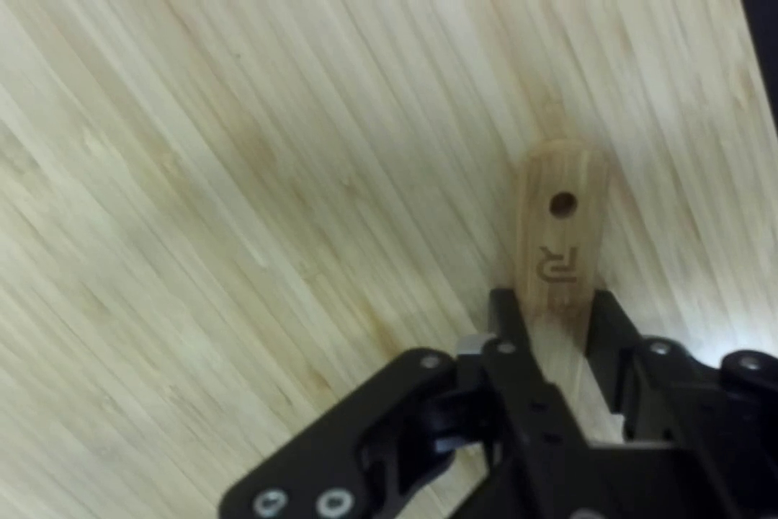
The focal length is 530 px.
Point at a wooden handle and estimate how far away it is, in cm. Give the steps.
Pixel: (562, 188)
Edges: (544, 319), (568, 140)
Apparent size = sqrt((568 - 544)**2 + (319 - 140)**2) = 181 px
Actual size ~ 5.4 cm
Distance from the camera = focal length * actual size / apparent size = 530 * 5.4 / 181 = 15.8 cm
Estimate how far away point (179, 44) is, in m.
0.139
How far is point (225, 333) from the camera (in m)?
0.175
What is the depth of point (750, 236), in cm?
15.8
